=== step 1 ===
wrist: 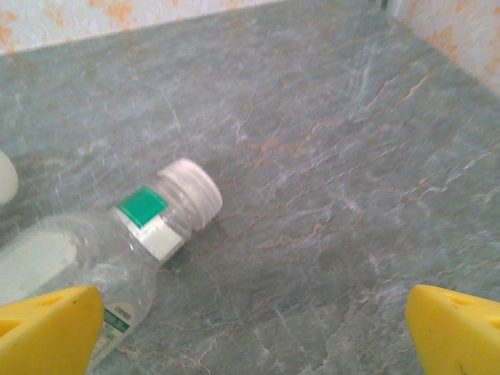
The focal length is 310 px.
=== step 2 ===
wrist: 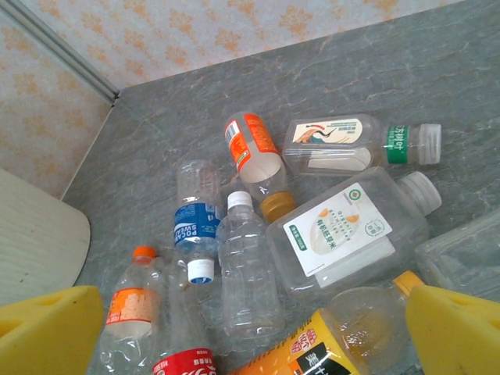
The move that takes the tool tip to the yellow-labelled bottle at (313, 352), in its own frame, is 4.6cm right, 14.9cm down and 8.8cm forward.
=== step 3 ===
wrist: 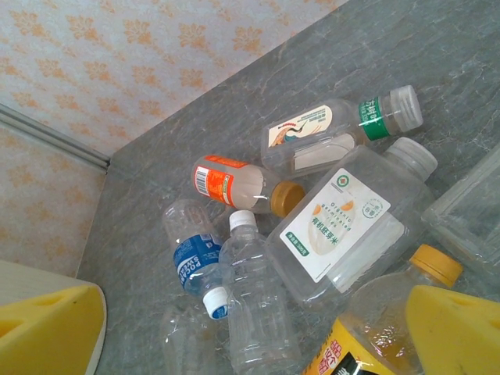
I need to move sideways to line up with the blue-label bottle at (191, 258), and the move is 6.9cm left.
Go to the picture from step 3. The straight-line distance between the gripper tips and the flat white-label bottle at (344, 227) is 17.7cm.
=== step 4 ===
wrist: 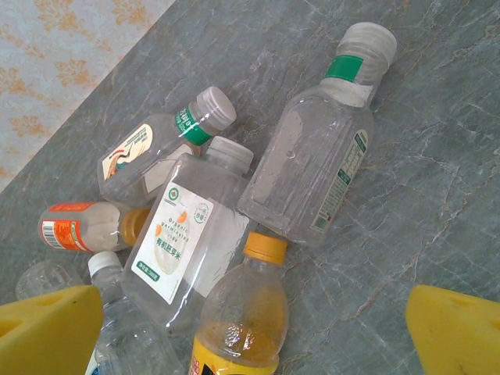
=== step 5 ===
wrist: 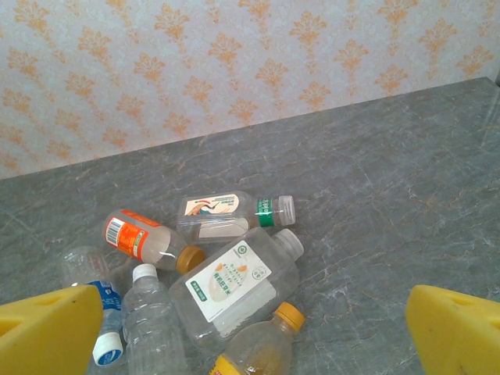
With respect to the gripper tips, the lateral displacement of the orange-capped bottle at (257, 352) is 0.4cm right.
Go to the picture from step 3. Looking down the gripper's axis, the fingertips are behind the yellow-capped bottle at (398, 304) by 8.2cm.
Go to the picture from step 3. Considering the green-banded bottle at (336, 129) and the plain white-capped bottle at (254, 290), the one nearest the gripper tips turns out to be the plain white-capped bottle.
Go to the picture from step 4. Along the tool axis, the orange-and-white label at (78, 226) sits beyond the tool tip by 20.5cm.
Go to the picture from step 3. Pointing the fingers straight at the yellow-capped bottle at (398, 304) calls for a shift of 9.9cm right and 9.2cm down.
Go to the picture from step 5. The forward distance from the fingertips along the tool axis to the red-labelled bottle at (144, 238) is 27.0cm.
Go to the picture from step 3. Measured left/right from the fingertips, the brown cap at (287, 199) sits 3.6cm right.
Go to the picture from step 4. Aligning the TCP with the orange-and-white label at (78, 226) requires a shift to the left.
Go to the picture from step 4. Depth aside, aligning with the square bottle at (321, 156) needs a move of 4.4cm right and 0.3cm up.
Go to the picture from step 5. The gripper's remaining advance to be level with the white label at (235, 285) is 19.1cm.
